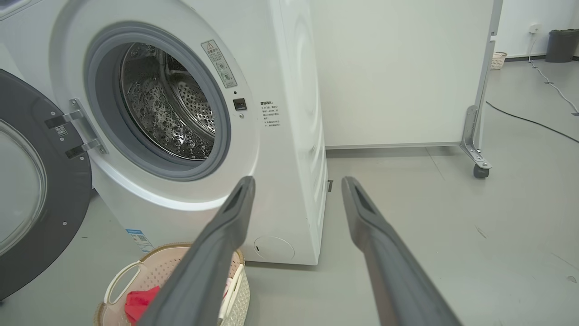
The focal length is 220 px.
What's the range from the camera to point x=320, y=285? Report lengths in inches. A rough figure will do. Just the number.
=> 23
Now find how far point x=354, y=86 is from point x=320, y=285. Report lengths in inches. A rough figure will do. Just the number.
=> 30
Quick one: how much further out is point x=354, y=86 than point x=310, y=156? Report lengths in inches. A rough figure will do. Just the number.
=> 13
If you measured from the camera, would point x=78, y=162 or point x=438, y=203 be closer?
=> point x=78, y=162
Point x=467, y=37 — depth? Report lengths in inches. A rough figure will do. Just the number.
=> 29
